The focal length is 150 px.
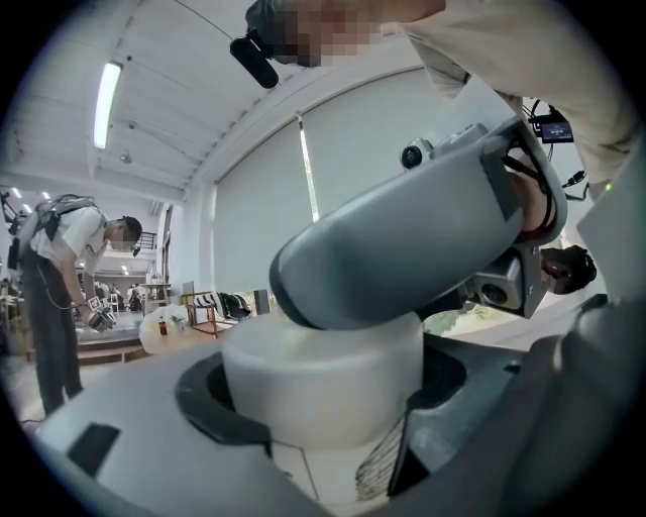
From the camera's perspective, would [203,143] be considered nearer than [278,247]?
No

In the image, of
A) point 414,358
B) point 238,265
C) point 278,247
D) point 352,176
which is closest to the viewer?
point 414,358

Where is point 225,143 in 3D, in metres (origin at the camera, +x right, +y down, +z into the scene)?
(-1.397, -1.603, 1.639)

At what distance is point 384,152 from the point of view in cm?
98.1

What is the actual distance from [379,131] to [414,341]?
1473 millimetres

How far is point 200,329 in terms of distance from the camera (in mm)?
1072

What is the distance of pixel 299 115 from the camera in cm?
138.4

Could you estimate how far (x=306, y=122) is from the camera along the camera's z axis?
135.4cm

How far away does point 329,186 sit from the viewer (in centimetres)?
117.3

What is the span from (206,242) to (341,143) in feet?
7.19

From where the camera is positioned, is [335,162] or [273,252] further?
[273,252]

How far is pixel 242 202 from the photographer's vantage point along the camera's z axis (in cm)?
170.2

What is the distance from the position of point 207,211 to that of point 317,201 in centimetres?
195.8

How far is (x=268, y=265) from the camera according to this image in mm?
1393

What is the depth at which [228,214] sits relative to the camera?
184.2cm

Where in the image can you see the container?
(320, 369)

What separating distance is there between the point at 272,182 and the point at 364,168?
3.201ft

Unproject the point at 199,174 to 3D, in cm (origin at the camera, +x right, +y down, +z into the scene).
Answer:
(-216.6, -143.6, 201.0)
